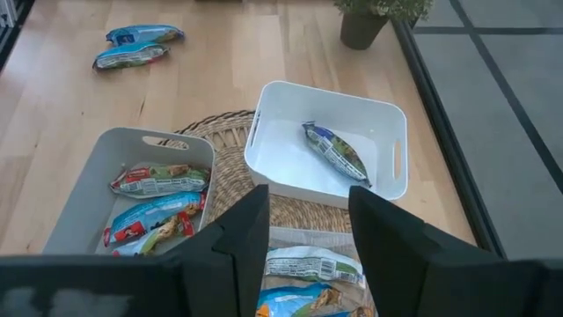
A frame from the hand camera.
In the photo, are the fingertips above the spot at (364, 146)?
no

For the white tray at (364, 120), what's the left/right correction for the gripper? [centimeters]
right 11.1 centimeters

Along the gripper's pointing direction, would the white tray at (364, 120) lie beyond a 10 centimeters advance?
yes

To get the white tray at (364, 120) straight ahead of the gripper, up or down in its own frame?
down

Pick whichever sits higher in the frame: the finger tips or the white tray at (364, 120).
the white tray at (364, 120)

